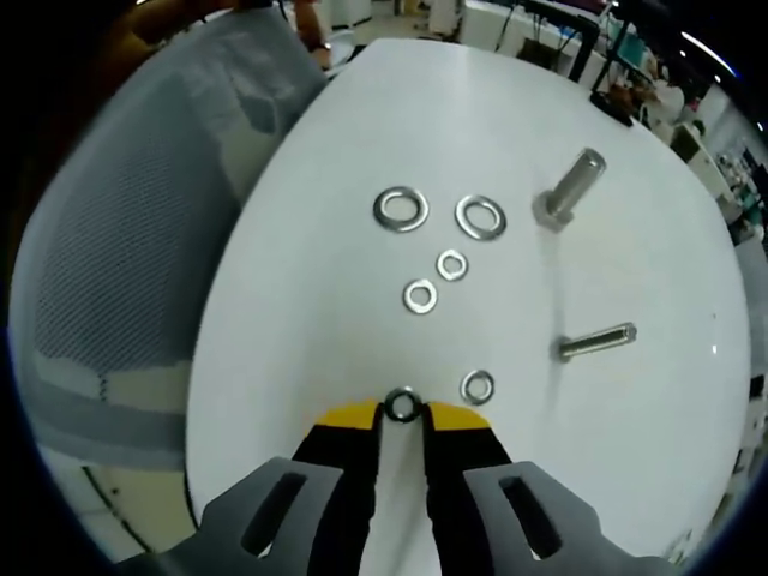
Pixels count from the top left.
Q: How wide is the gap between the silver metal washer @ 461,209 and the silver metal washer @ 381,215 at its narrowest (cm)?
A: About 1.7 cm.
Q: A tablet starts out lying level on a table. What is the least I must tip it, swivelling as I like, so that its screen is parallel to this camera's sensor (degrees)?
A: About 20 degrees.
